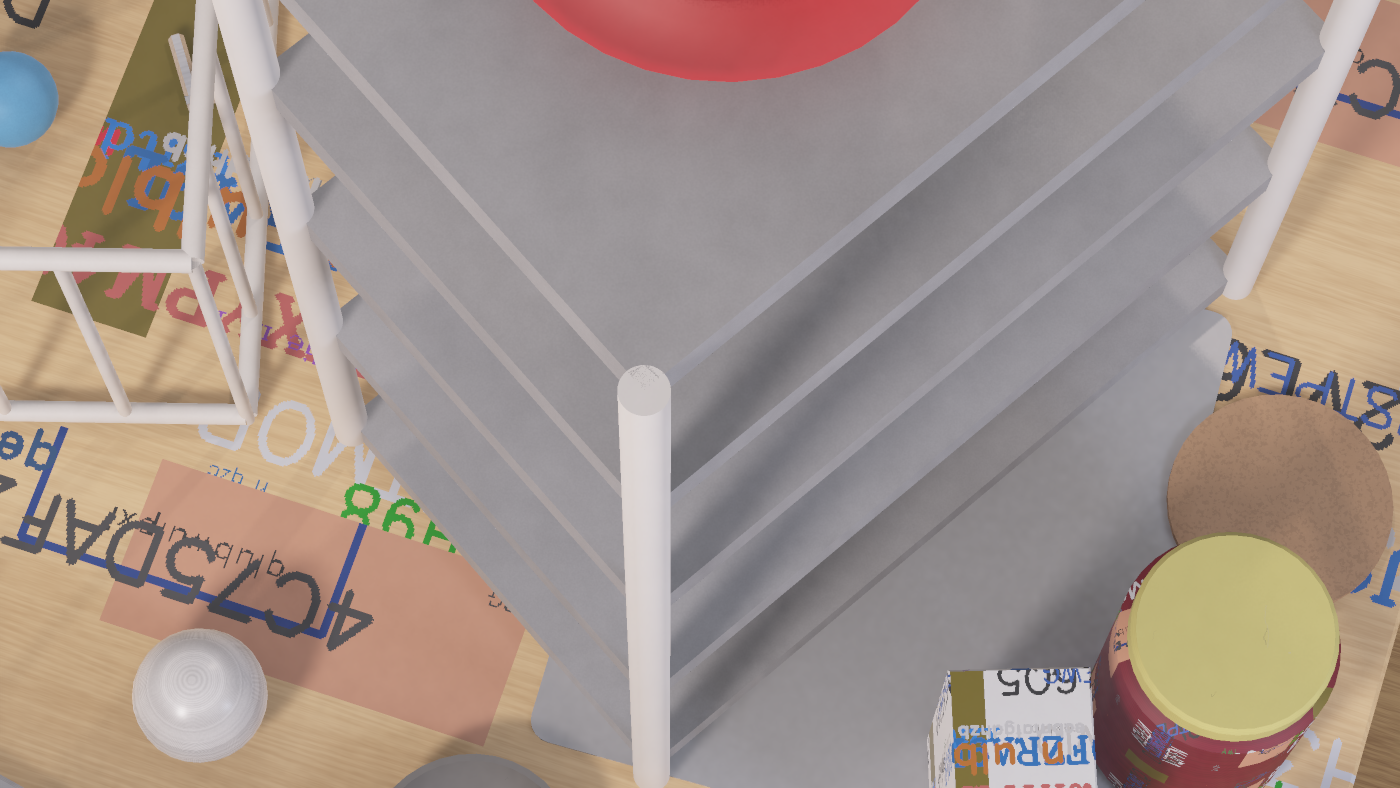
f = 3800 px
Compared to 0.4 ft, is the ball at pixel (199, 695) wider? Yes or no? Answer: no
